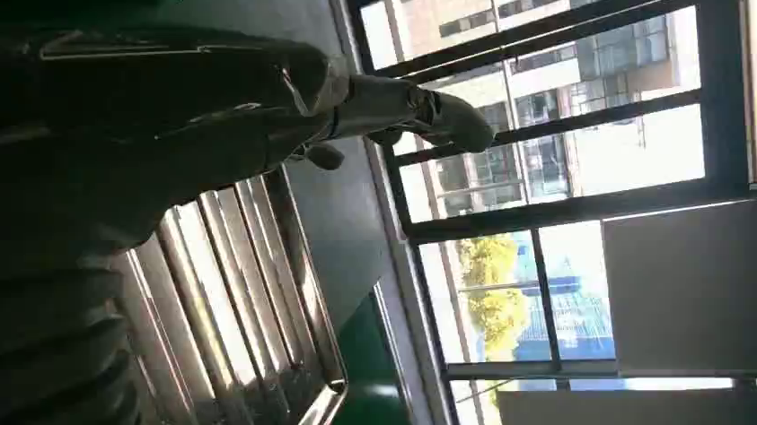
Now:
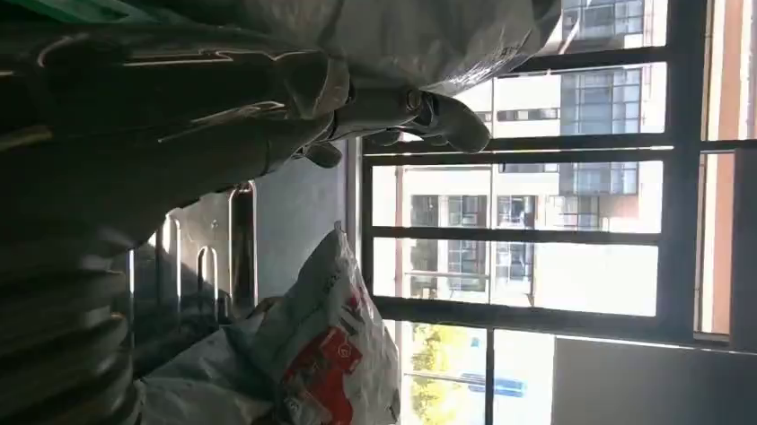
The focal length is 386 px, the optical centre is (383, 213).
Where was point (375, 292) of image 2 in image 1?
[413, 221]
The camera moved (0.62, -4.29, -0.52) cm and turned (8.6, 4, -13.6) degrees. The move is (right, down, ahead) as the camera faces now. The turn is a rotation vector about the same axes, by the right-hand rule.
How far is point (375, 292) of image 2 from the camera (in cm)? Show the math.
In image 1: (413, 221)
Lens distortion: small
Without the rotation = (413, 221) rotated by (-8.6, -4, 13.6) degrees = (377, 283)
Parallax in y = 283 - 292 = -9 px, too small to triangulate
Depth: about 182.5 cm
